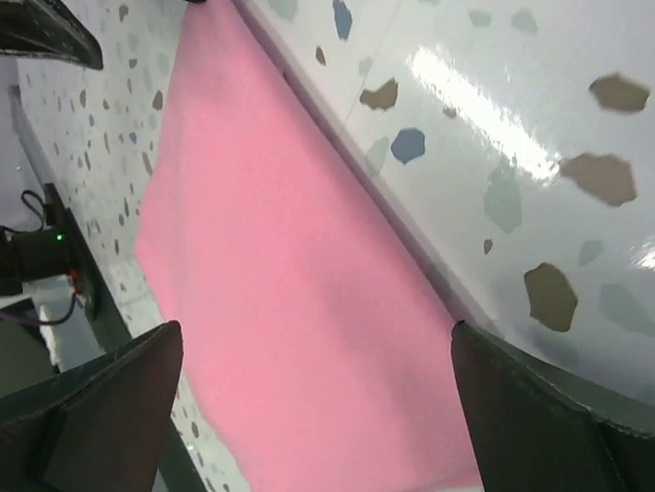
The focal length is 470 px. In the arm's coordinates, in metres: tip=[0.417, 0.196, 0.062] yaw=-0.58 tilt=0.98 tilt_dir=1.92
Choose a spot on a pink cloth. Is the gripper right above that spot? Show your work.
Pink cloth: at (317, 327)
Where the gripper would land: (400, 301)
Error right in the image ≈ -0.043 m
Error up in the image ≈ -0.026 m
Image right, in the arm's axes = (cos(yaw), sin(yaw)) = (cos(-0.58), sin(-0.58)) = (0.836, -0.548)
Image up, in the arm's axes = (-sin(yaw), cos(yaw)) = (0.548, 0.836)
Move = error right * image right + error up * image up = -0.043 * (0.836, -0.548) + (-0.026) * (0.548, 0.836) = (-0.050, 0.002) m
Target = tip + move = (0.417, 0.196) + (-0.050, 0.002) = (0.367, 0.198) m
Distance to move = sqrt((-0.050)^2 + 0.002^2) = 0.050 m
Lined up (within 0.02 m)? 0.050 >= 0.02, so no
